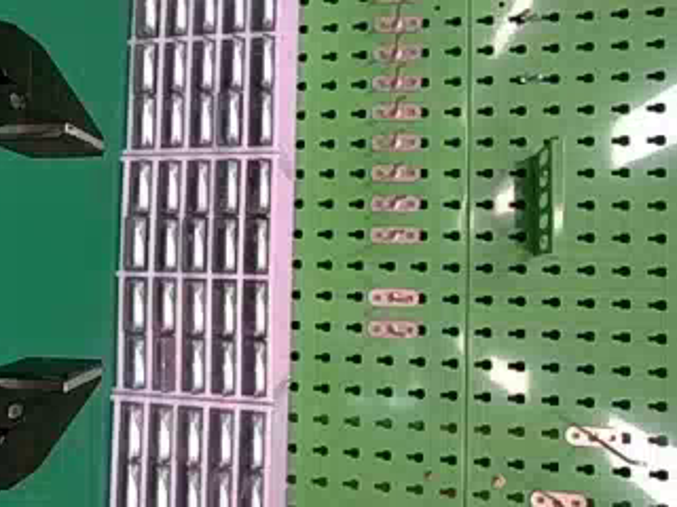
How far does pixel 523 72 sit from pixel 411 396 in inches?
21.24

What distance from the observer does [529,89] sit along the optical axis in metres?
0.74

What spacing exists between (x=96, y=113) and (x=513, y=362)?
2.253 feet

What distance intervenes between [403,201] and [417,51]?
247mm

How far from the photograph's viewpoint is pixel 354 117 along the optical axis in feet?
2.48

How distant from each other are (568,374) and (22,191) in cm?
76.0

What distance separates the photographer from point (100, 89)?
1.833 feet

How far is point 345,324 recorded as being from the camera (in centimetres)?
73.6

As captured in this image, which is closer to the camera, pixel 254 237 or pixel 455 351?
pixel 254 237

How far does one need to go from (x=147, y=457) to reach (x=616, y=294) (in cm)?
71.3

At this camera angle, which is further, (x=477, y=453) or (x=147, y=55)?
(x=477, y=453)

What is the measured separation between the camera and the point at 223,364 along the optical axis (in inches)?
23.46

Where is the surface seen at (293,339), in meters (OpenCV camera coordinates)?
(-0.075, 0.140, 0.741)

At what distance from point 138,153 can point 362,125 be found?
13.89 inches

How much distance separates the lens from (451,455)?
717 mm

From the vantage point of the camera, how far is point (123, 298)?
0.60 metres

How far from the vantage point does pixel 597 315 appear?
717mm

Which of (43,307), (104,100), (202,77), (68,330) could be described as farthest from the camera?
(202,77)

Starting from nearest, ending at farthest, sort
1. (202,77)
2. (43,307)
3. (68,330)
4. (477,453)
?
(43,307), (68,330), (202,77), (477,453)

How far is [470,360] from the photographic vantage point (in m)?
0.72

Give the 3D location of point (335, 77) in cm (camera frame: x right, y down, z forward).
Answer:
(-0.7, -29.3, 76.1)

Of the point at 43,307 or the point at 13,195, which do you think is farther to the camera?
the point at 43,307

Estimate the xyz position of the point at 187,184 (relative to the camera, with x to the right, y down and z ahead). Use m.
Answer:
(-0.205, -0.093, 0.604)
